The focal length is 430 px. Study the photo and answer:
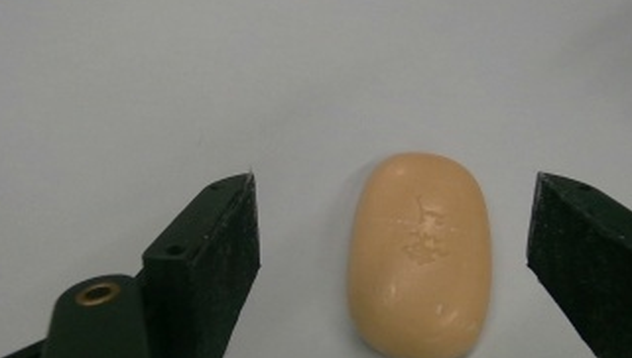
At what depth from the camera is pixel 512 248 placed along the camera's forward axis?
187mm

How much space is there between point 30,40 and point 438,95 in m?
0.25

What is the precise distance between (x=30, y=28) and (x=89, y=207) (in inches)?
5.91

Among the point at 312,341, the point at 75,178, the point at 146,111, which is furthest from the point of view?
the point at 146,111

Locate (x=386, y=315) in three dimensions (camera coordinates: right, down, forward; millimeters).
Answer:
(26, 50, 155)

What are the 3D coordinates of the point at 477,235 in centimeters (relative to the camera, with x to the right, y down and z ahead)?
(6.6, 2.3, 16.8)

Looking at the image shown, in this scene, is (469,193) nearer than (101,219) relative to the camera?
Yes

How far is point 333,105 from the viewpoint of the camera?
0.24m

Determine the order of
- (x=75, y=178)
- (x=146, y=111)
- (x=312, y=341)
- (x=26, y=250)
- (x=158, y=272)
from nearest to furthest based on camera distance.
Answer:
(x=158, y=272) → (x=312, y=341) → (x=26, y=250) → (x=75, y=178) → (x=146, y=111)

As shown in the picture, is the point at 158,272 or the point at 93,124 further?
the point at 93,124

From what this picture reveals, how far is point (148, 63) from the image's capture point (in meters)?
0.26

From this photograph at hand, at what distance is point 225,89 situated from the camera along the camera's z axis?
9.71 inches

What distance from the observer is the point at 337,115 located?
234 millimetres

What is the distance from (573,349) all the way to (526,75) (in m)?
0.16

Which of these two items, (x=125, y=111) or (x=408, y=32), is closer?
(x=125, y=111)

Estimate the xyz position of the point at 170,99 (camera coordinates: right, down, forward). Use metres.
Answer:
(-0.080, -0.044, 0.244)

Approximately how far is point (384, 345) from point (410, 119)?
12.4cm

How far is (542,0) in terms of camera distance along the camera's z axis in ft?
0.95

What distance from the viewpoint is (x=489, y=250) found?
168 mm

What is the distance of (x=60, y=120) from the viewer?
0.24 m

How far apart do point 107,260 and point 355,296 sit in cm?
10.9

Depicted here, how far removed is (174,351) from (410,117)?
0.19 metres

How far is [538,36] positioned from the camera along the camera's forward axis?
26.7 centimetres
